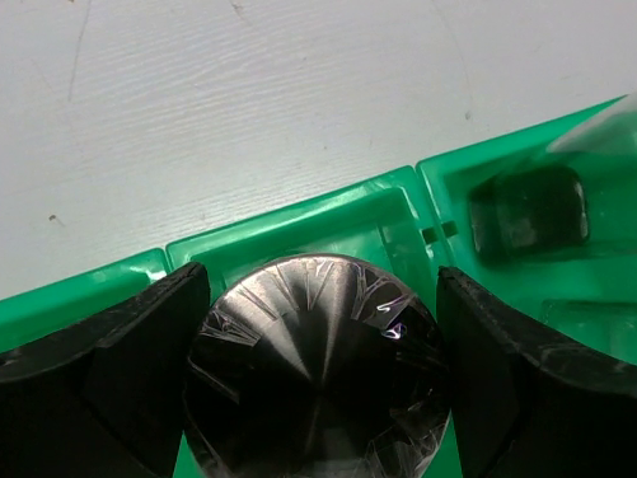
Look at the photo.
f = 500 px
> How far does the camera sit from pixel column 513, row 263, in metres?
0.284 metres
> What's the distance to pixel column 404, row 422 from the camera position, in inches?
4.5 inches
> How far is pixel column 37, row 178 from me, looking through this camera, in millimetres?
305 millimetres
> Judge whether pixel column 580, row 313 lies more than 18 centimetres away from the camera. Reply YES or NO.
YES
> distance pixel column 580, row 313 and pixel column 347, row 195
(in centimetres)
17.0 centimetres
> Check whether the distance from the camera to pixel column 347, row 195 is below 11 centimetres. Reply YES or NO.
NO
